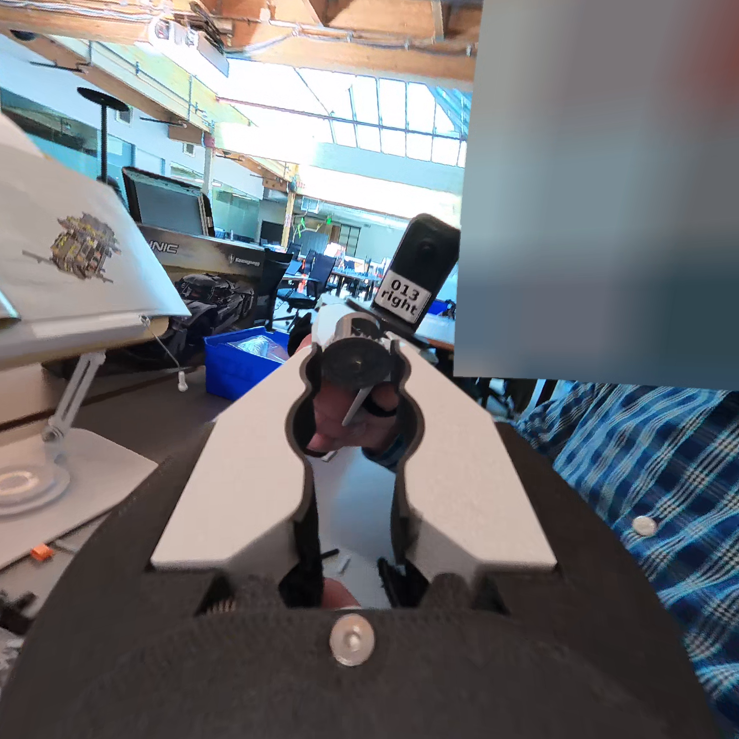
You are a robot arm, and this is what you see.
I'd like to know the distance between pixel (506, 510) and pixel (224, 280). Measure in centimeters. 79.8 centimetres.
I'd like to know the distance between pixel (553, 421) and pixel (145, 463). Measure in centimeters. 48.7 centimetres.
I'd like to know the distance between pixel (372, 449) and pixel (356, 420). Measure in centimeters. 8.6 centimetres.
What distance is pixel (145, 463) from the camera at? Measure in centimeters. 42.5 centimetres.
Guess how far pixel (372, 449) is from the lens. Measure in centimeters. 34.0 centimetres.
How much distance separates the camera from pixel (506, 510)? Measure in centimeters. 7.1 centimetres.
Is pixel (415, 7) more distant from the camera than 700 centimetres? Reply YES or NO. NO.
